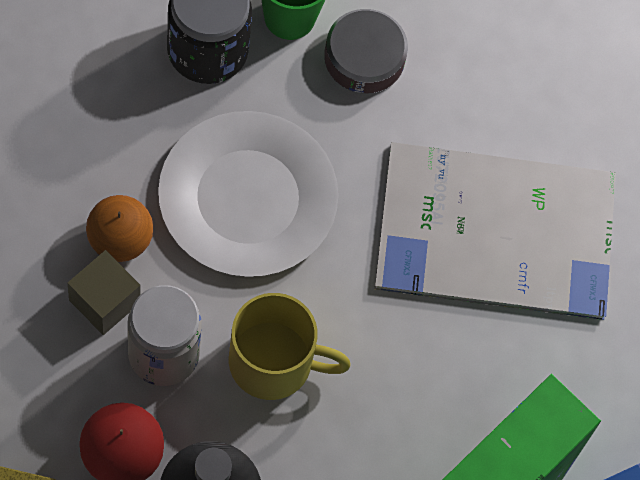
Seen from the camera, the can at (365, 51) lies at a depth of 2.2 metres.
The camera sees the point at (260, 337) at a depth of 2.1 metres.
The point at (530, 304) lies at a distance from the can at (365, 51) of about 0.3 metres.
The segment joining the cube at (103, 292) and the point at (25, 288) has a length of 0.1 metres.
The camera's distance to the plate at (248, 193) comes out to 2.2 metres.
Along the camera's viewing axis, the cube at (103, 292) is 2.1 metres out.
